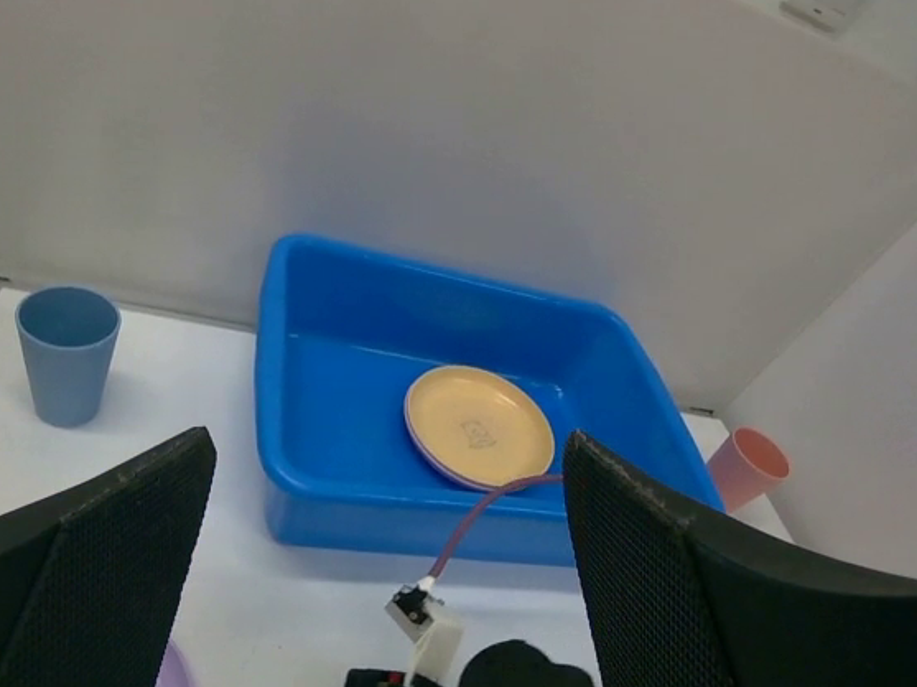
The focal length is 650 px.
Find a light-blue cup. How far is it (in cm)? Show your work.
Position in the image: (68, 325)
Edges: (68, 287), (68, 425)
Apparent size = 425 - 287 = 138 px
True size ~ 13.8 cm
Distance = focal length * true size / apparent size = 650 * 13.8 / 138 = 65.0 cm
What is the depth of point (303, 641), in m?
0.587
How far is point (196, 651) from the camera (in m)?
0.548
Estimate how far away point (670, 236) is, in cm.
86.2
